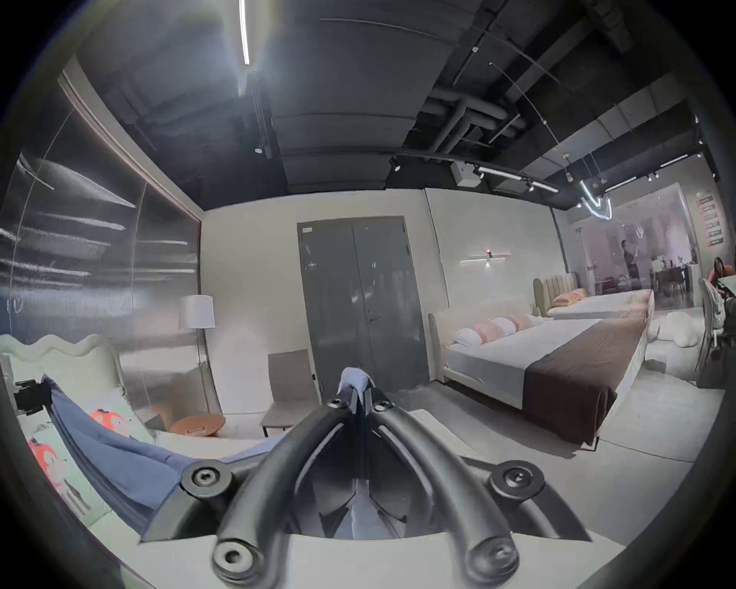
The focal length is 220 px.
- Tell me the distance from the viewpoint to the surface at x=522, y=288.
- approx. 320.3 cm
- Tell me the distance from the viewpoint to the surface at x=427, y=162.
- approx. 308.1 cm
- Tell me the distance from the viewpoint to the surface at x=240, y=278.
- approx. 239.2 cm
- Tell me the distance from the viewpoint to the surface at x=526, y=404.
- approx. 122.0 cm
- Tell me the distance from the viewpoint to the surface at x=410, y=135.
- approx. 290.0 cm
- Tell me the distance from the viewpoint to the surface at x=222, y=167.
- approx. 244.7 cm
